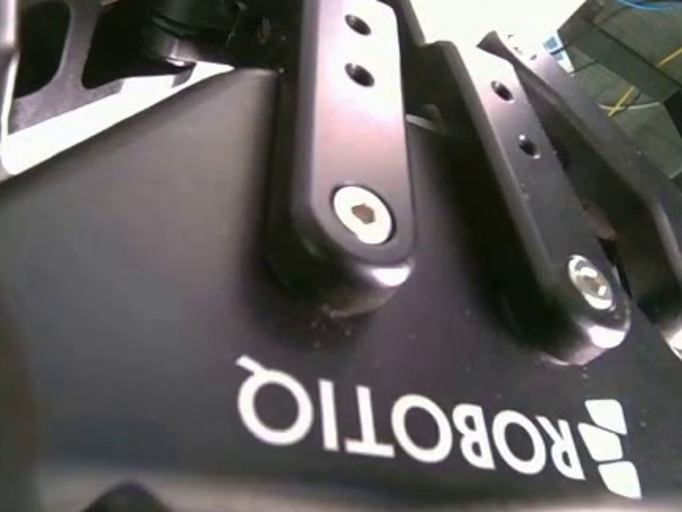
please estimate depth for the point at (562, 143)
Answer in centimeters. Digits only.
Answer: 12.4
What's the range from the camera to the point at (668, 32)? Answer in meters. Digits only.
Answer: 1.213
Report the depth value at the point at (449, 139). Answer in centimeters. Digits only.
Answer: 10.6
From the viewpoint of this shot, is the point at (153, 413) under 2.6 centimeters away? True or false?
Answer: false
